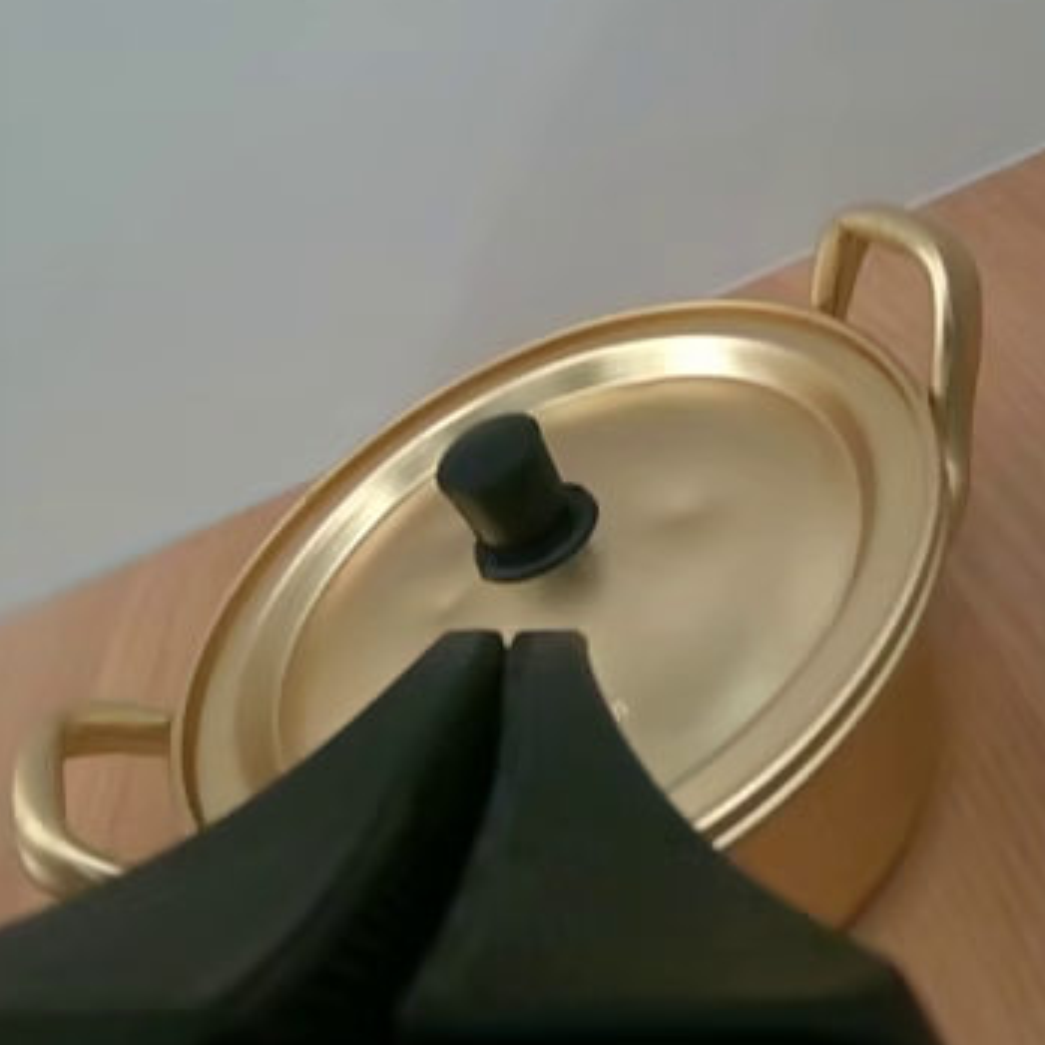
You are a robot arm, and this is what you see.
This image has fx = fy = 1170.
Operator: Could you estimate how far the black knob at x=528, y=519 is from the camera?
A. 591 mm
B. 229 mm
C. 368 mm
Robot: B.
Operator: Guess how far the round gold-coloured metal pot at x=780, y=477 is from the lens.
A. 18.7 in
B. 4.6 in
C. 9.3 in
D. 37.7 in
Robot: C.
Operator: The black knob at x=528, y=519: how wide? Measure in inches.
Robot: 0.8 in
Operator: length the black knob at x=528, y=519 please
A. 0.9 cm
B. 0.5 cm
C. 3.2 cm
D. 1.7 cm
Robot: C.
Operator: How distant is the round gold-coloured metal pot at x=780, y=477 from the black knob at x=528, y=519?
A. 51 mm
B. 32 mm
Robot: A.
